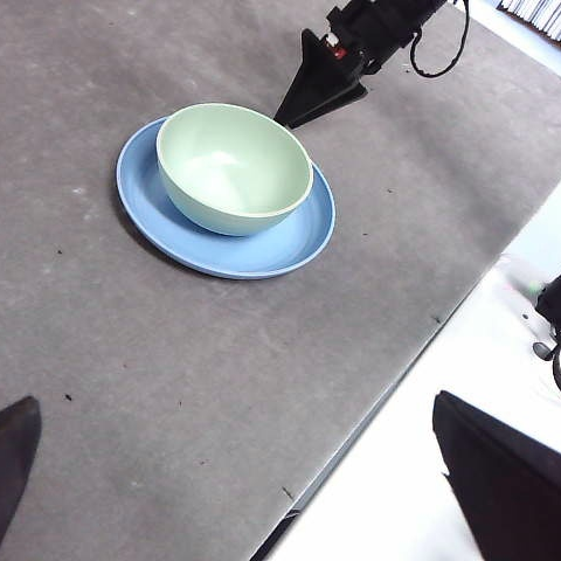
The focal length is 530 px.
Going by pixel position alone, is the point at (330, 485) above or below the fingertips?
below
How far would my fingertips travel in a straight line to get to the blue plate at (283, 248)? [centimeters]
approximately 36 centimeters
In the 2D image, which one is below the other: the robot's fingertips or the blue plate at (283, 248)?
the robot's fingertips
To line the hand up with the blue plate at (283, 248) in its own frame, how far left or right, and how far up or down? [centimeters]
right: 4 centimeters; down: 7 centimeters
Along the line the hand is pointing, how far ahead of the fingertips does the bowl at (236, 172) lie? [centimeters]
approximately 42 centimeters
